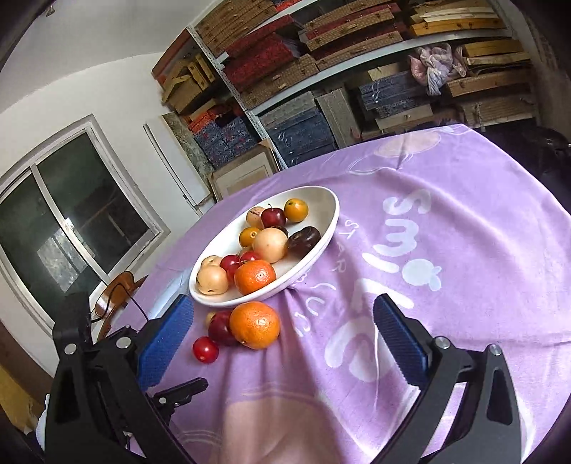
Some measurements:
the surface at x=165, y=119 z-depth: 143.5 cm
the surface at x=119, y=160 z-depth: 118.2 cm
the surface at x=381, y=274 z-depth: 19.0 cm
the surface at x=426, y=343 z-depth: 6.3 cm
the surface at x=407, y=217 z-depth: 23.6 cm
the surface at x=102, y=191 z-depth: 115.6 cm
the surface at x=420, y=96 distance from viewpoint: 83.5 cm
3D dist the surface at x=165, y=119 to the surface at x=381, y=274: 191.2 cm
